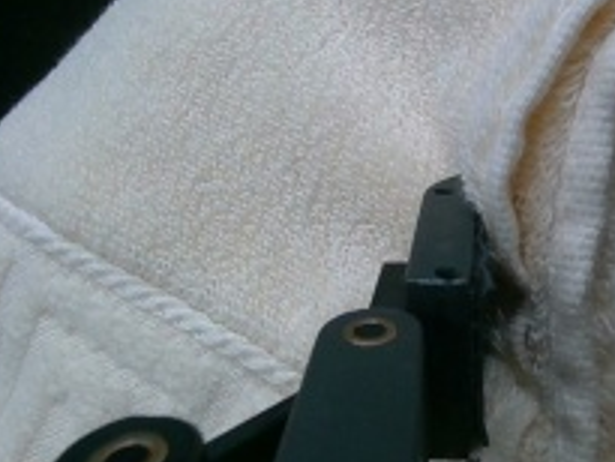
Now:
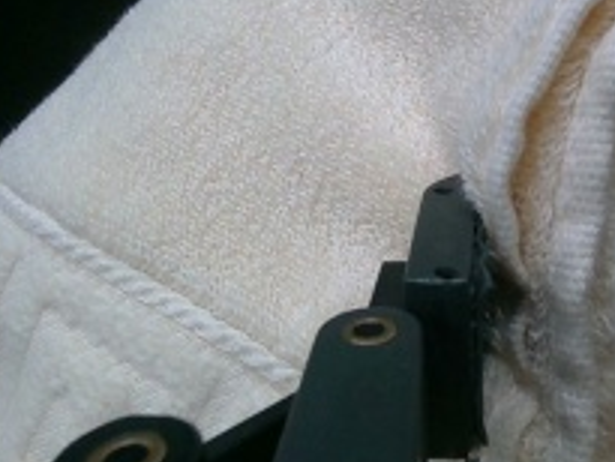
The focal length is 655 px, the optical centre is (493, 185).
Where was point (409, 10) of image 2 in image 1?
moved
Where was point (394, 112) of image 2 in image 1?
moved
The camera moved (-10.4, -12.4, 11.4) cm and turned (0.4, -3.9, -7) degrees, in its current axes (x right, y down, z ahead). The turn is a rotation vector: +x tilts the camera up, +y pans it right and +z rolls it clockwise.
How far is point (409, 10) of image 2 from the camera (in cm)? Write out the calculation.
Match in image 1: it moved, so can't triangulate
Estimated depth ≈ 9.8 cm
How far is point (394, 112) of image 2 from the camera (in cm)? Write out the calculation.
Match in image 1: it moved, so can't triangulate
Estimated depth ≈ 9.4 cm
